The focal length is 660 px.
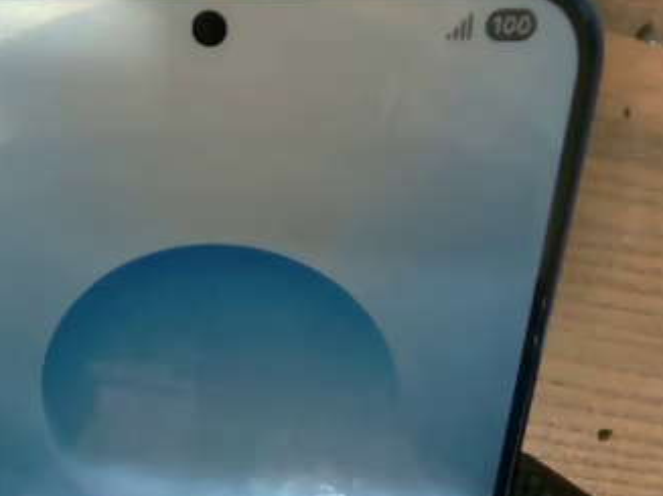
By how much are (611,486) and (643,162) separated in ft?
0.212

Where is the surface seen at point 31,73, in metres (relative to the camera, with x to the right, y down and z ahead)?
(-0.032, -0.019, 0.067)

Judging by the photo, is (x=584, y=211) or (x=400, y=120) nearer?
(x=400, y=120)

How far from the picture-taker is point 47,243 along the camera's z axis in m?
0.073

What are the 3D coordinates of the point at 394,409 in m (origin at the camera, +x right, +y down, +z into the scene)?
(0.008, 0.021, 0.086)

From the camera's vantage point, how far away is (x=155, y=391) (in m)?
0.081

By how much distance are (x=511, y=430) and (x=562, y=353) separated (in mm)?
45

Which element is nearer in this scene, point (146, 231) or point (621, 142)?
point (146, 231)

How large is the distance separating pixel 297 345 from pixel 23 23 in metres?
0.048

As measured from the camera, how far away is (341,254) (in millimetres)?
78

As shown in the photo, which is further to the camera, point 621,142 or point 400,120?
point 621,142

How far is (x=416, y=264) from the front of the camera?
0.262ft

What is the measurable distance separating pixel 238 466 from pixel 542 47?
6.2 centimetres

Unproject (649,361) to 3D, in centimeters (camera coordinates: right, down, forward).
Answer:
(5.9, 2.1, 13.3)

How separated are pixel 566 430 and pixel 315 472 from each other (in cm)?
6.7

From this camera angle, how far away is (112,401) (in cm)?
8.1

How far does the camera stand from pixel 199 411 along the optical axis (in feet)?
0.271

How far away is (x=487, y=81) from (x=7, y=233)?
0.185 ft

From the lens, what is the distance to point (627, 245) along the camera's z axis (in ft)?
0.415

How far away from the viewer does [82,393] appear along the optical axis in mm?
80

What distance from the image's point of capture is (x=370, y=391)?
8.5 centimetres
